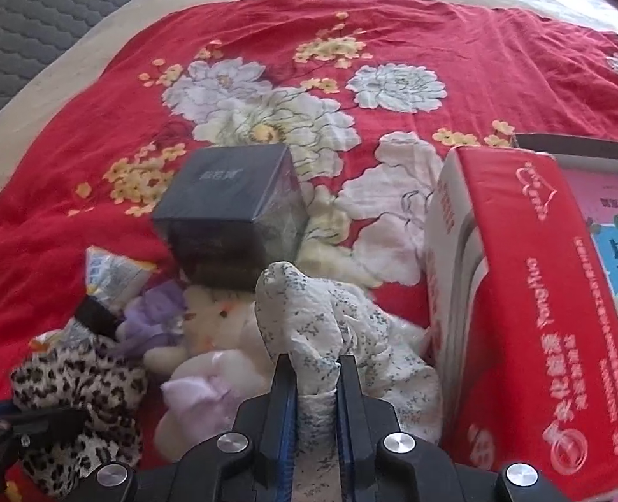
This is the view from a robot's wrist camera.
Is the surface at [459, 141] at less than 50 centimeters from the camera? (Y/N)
Y

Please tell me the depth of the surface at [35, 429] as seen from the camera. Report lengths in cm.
around 13.7 centimeters

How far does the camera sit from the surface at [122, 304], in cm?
around 24.4 centimeters

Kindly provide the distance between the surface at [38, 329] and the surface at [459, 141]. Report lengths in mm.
around 386 millimeters

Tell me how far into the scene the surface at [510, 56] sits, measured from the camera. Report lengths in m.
around 0.421 meters

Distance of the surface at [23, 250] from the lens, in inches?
around 11.5 inches

